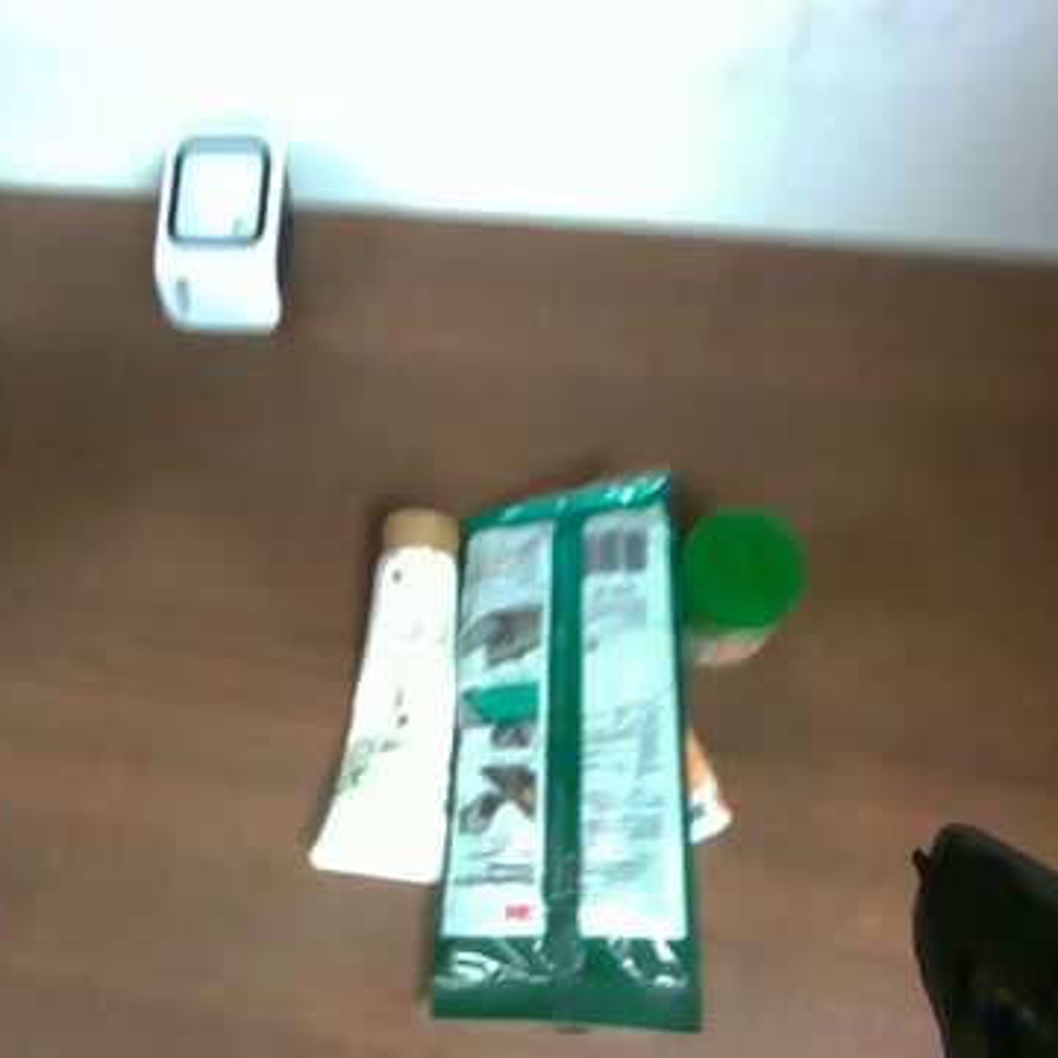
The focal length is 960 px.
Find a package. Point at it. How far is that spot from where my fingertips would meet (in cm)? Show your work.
Where the fingertips would meet: pixel (424, 875), depth ≈ 9.5 cm
Package: pixel (568, 880), depth ≈ 47.7 cm
Ahead = object depth - fingertip depth = 47.7 - 9.5 = 38.2 cm
Right of the fingertips ≈ 7.1 cm
Down from the fingertips ≈ 14.3 cm
Distance = sqrt(ahead^2 + right^2 + down^2) = sqrt(38.2^2 + 7.1^2 + 14.3^2) = 41.4 cm
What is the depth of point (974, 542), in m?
0.620
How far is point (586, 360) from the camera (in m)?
0.707
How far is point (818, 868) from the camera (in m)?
0.525
